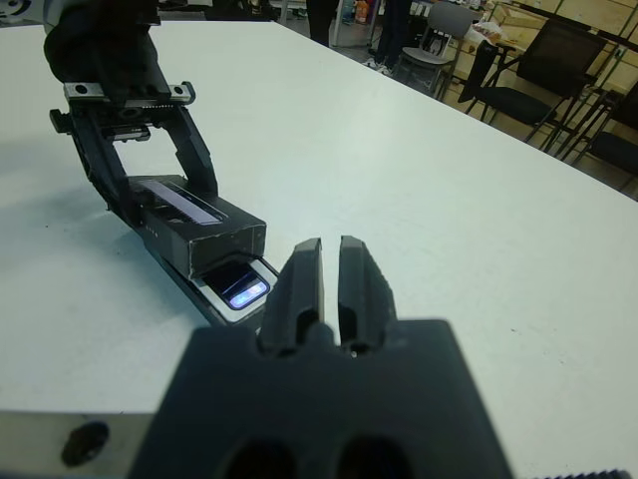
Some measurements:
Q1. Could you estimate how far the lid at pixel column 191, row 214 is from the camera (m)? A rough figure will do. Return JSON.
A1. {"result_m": 0.19}

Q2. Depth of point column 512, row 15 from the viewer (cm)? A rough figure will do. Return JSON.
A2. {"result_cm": 228}

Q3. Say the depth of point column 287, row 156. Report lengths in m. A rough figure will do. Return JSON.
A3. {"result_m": 0.35}

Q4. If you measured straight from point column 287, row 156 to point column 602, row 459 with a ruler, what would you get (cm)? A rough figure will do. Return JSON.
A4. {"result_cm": 37}

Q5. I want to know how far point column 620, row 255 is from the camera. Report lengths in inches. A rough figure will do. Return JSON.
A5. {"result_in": 13}

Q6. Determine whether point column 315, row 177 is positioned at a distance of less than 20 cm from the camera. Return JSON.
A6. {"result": false}

